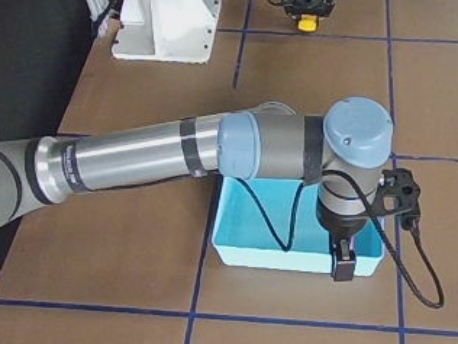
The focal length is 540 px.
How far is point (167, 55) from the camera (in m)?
1.413
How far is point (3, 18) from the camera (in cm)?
115.6
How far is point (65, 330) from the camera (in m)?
1.007
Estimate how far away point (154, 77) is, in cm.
138.4
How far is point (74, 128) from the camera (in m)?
1.280
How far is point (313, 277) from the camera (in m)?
1.064
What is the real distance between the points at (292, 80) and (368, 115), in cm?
82.7
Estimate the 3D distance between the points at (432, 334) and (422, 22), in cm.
88.5
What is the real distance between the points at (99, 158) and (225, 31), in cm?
84.1
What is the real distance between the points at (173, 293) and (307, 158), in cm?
58.6
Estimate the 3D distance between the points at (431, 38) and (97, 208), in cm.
96.6
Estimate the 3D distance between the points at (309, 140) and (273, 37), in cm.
94.5
